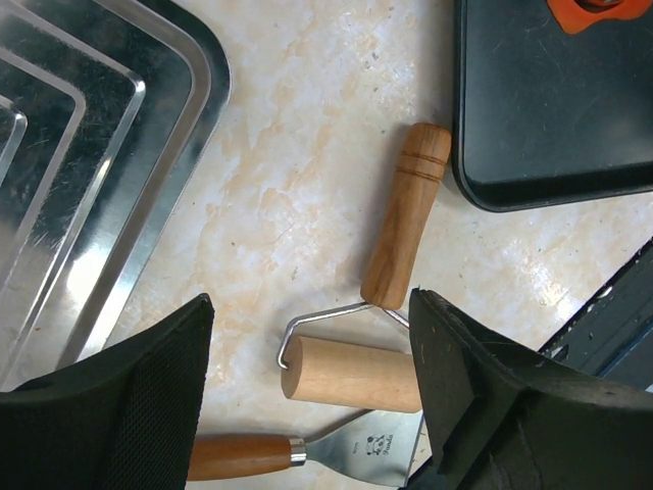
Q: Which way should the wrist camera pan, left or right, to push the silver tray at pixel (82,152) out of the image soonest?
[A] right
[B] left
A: [A]
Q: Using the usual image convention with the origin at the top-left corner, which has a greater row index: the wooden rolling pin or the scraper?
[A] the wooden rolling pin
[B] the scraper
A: [B]
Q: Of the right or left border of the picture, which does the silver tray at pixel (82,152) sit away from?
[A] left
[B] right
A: [B]
